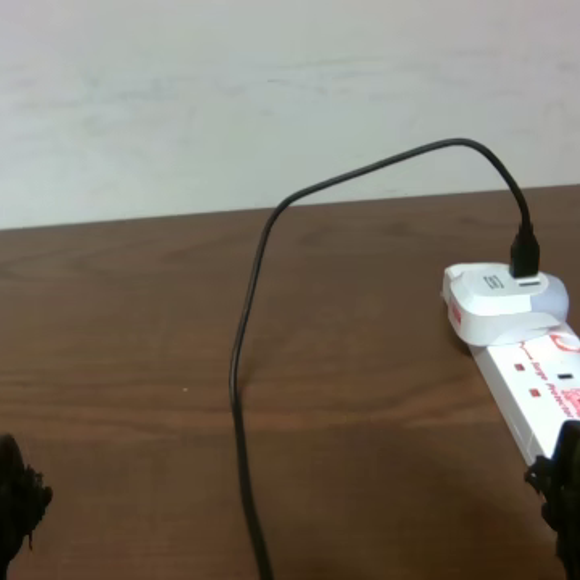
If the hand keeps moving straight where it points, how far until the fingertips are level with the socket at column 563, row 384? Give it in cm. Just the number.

17.9

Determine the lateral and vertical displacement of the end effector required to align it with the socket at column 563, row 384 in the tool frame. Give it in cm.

right 16.4; down 10.4

